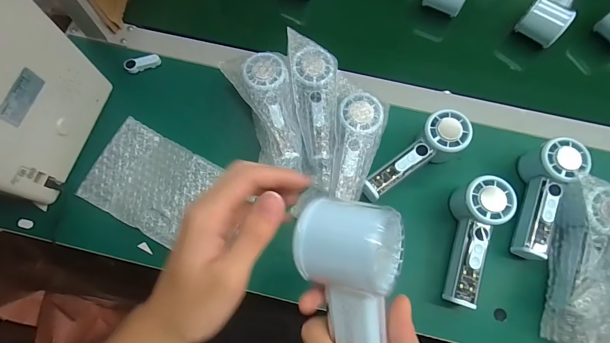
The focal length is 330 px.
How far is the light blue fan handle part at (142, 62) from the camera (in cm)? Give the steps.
Opposite edges: (124, 68), (160, 58)
True size ≈ 5.7 cm
Size in pixels = sqrt((160 - 124)^2 + (68 - 58)^2) = 37 px
Distance from the camera = focal length * true size / size in pixels = 330 * 5.7 / 37 = 50.8 cm
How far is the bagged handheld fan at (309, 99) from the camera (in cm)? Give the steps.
Opposite edges: (305, 36), (327, 191)
True size ≈ 20.2 cm
Size in pixels = sqrt((327 - 305)^2 + (191 - 36)^2) = 157 px
Distance from the camera = focal length * true size / size in pixels = 330 * 20.2 / 157 = 42.5 cm
